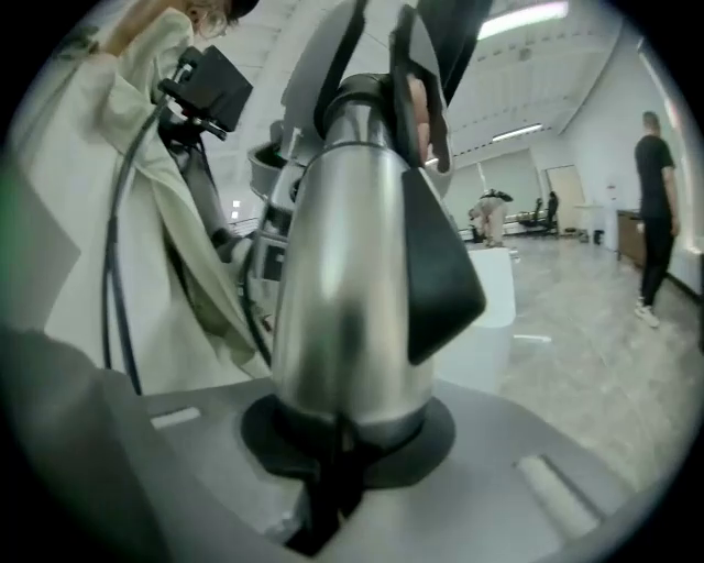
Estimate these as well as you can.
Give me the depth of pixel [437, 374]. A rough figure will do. 779 mm
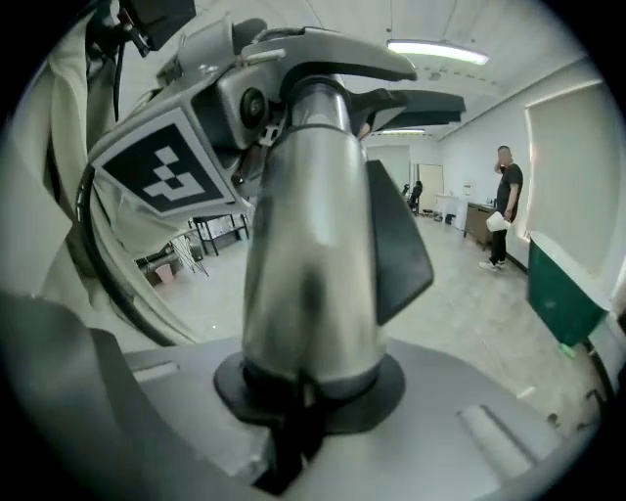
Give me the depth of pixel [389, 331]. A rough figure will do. 924 mm
